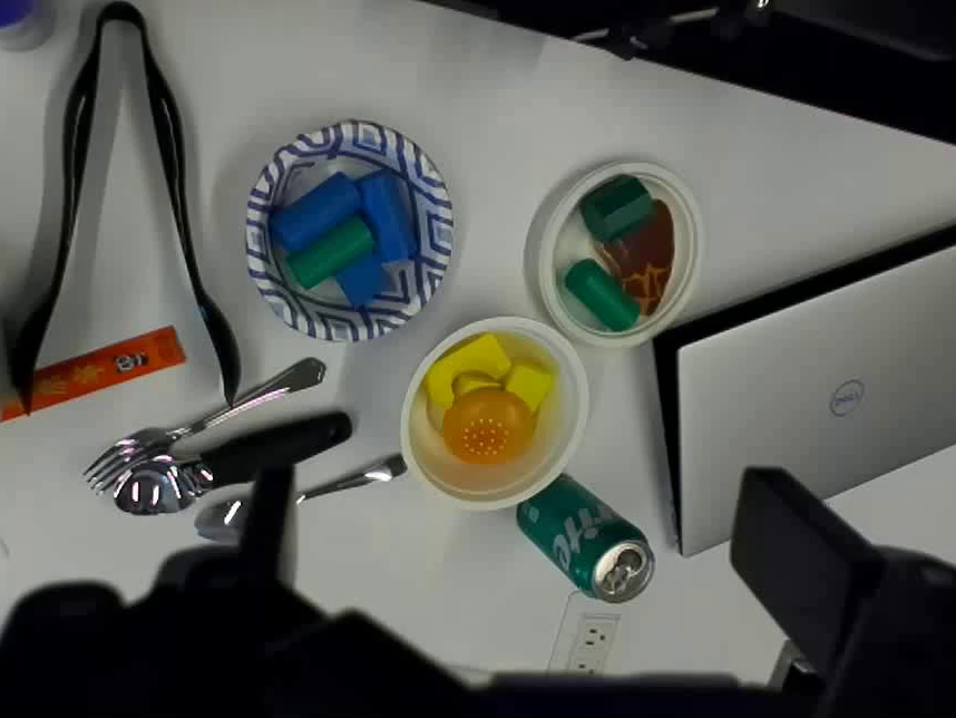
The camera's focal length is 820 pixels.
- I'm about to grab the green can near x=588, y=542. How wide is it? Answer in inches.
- approx. 2.5 in
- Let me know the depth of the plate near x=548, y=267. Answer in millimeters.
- approx. 643 mm
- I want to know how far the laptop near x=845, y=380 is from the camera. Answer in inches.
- approx. 28.8 in
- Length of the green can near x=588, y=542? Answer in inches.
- approx. 4.4 in
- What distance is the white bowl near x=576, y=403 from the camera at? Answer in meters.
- approx. 0.640 m
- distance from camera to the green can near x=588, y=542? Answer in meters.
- approx. 0.629 m
